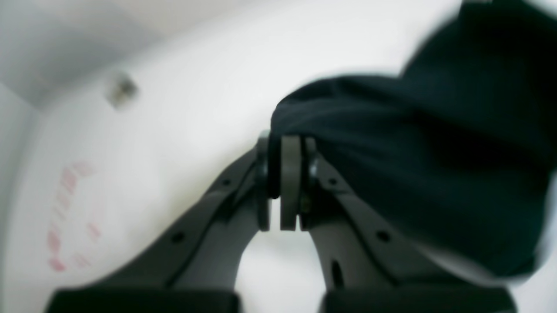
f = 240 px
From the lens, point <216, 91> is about 38.7 centimeters away.
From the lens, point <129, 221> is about 31.8 centimeters away.
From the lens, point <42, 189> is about 41.2 centimeters away.
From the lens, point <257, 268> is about 23.7 centimeters away.
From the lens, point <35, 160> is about 46.5 centimeters away.
